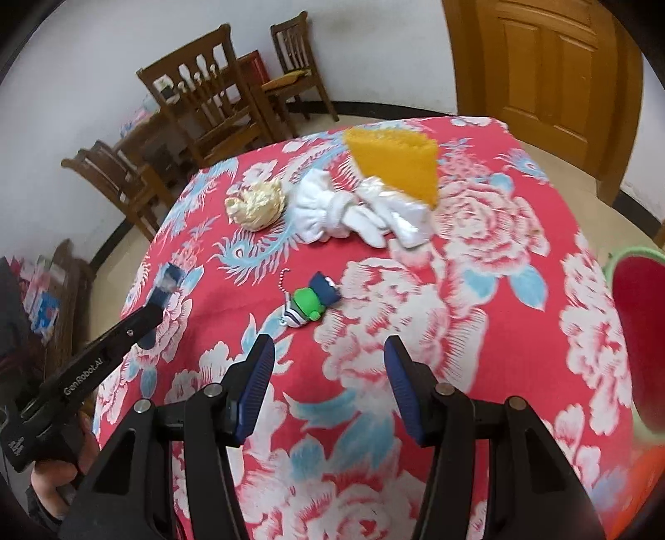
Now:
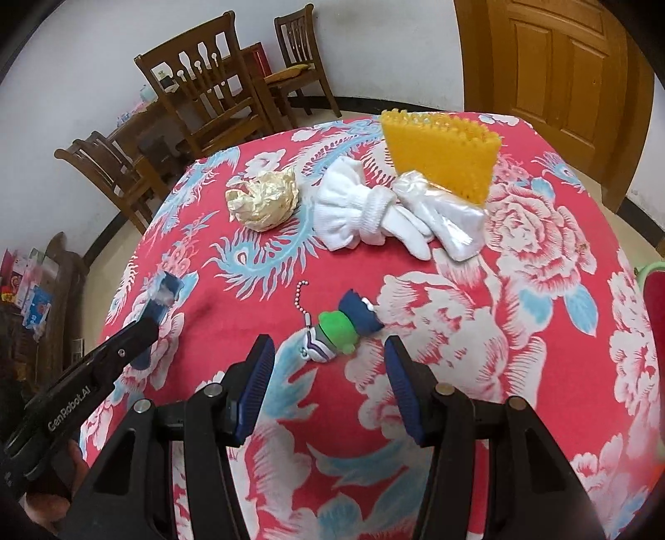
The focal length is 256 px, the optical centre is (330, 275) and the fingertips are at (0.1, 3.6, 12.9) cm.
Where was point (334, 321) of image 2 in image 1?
[304, 295]
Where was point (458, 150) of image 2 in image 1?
[404, 157]
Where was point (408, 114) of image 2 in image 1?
[364, 131]
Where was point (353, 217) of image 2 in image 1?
[321, 217]
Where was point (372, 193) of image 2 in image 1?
[334, 197]
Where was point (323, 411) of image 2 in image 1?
[296, 366]
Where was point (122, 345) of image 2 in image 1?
[131, 326]
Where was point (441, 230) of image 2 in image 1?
[393, 223]
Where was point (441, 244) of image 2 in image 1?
[394, 234]
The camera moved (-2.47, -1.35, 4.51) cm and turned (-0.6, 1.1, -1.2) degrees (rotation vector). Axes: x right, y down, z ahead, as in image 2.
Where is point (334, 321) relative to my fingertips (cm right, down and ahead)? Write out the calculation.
Match in image 1: (304, 295)
Lens distortion: small
Corrected for the turn = (304, 295) rotated by (0.6, -1.1, 1.2) degrees = (299, 292)
Shift in x = 299 - 334 = -35 px
Pixels from centre = 299 - 330 = -31 px
Depth = (focal length * move right - pixels from centre * move ahead) / shift = (256 * (-2.47) - (-31) * 4.51) / (-35) = (-632.32 - (-139.81)) / (-35) = -492.51 / (-35) = 14.1 cm
Right of the camera = (x - centre x) * depth / focal length = (334 - 330) * 14.1 / 256 = 0.2 cm
Down from the camera = (y - centre y) * depth / focal length = (321 - 275) * 14.1 / 256 = 2.5 cm
Offset = (right, down, depth) - fingertips = (0.2, 2.5, 14.1) - (0.1, 3.6, 12.9) = (0.1, -1.1, 1.2) cm
Between the fingers? maybe
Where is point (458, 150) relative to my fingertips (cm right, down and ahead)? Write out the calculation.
Match in image 1: (404, 157)
Lens distortion: too large to triangulate
Depth by eye: about 12.8 cm
Right of the camera: about 7.8 cm
Down from the camera: about -7.6 cm
Offset = (right, down, depth) - fingertips = (7.8, -7.6, 12.8) - (0.1, 3.6, 12.9) = (7.7, -11.2, -0.1) cm
Between the fingers? no
